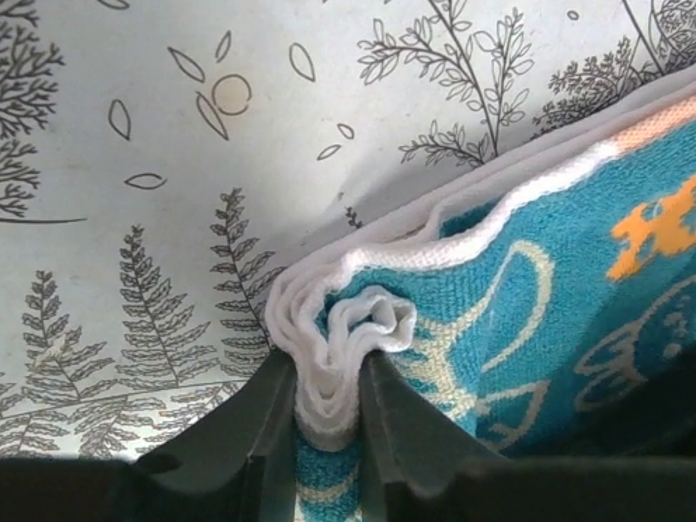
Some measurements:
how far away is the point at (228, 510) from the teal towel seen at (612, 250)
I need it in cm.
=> ~15.0 centimetres
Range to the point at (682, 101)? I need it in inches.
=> ~6.0 inches
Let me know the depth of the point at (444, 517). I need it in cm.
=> ~4.2 centimetres
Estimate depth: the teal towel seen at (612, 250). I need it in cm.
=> ~17.0 centimetres
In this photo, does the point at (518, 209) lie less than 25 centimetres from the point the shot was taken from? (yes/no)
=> yes
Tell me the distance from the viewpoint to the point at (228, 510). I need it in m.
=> ~0.047 metres
